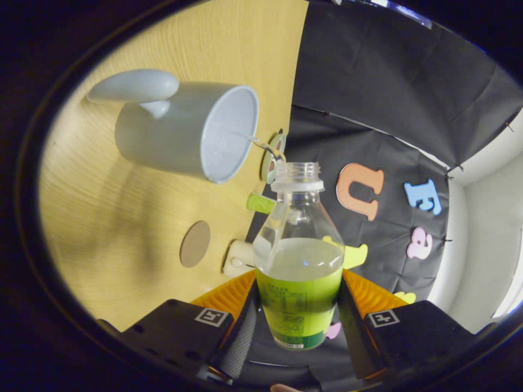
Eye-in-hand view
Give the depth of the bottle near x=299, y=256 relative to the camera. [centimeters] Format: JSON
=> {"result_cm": 8.8}
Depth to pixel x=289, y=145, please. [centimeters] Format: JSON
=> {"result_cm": 84.4}
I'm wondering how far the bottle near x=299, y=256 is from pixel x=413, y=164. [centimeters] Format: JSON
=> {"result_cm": 120.9}
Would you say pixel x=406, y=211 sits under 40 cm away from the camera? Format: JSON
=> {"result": false}
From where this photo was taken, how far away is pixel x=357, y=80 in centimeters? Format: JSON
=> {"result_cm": 56.4}
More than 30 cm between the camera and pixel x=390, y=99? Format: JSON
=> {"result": true}
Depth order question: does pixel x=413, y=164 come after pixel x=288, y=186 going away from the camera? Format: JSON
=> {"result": true}
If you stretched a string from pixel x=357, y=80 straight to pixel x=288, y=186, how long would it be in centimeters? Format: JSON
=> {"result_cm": 89.4}
